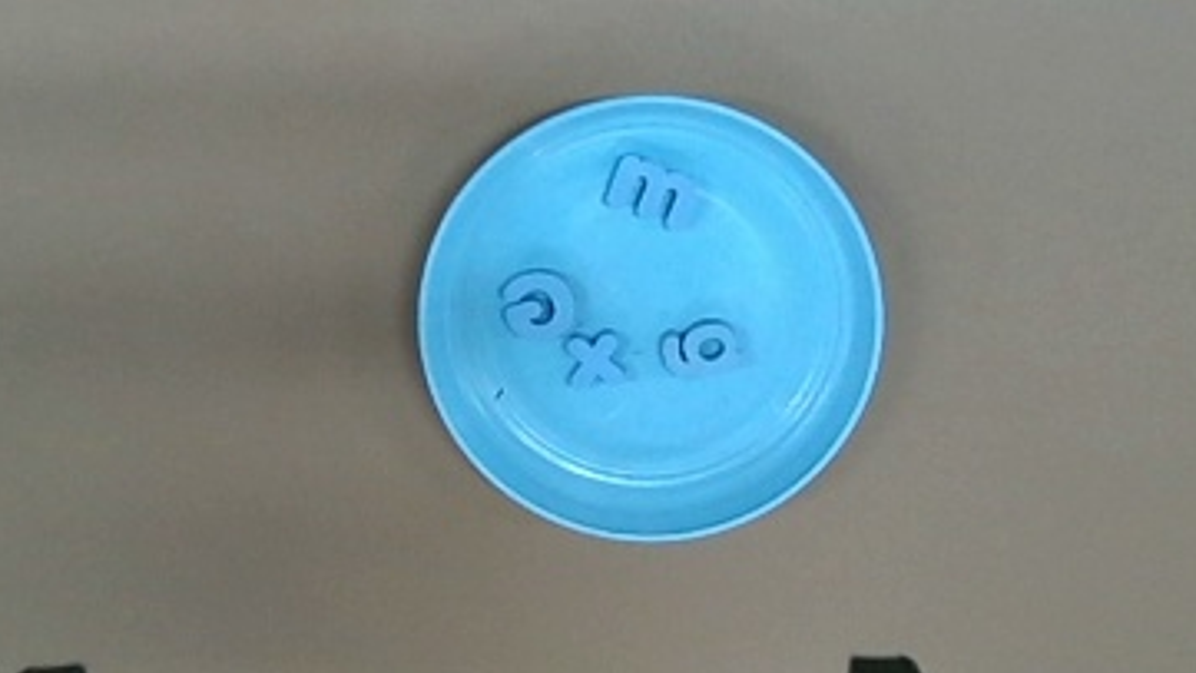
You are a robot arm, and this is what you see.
Operator: I want to know how far the blue plate is from the camera.
(A) 0.299 m (B) 0.159 m (C) 0.562 m (D) 0.084 m
Robot: C
Operator: how wide the blue plate is?
(A) 0.935 m (B) 0.090 m (C) 0.429 m (D) 0.197 m
Robot: D
